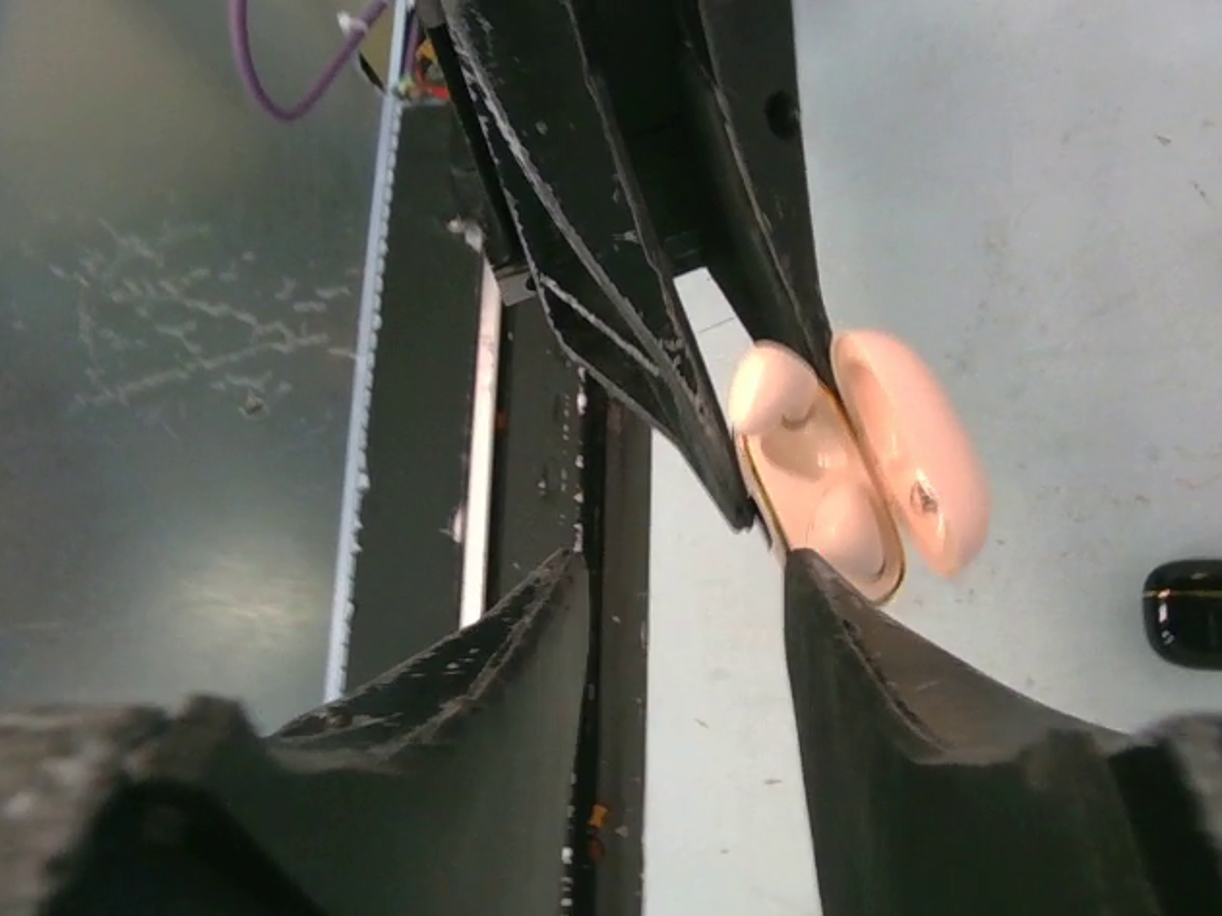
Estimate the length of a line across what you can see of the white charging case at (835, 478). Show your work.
Actual span ≈ 4.1 cm
Edges: (761, 508), (961, 429)
Apparent span = √((961 - 761)² + (508 - 429)²) = 215 px
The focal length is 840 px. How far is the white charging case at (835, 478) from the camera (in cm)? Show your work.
Depth = focal length · actual span / apparent span = 840 · 4.1 / 215 = 16.0 cm
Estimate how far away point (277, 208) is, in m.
0.481
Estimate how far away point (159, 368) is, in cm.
47.2
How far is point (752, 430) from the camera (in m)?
0.162
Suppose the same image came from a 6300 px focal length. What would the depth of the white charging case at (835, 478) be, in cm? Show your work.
Depth = focal length · actual span / apparent span = 6300 · 4.1 / 215 = 120.1 cm
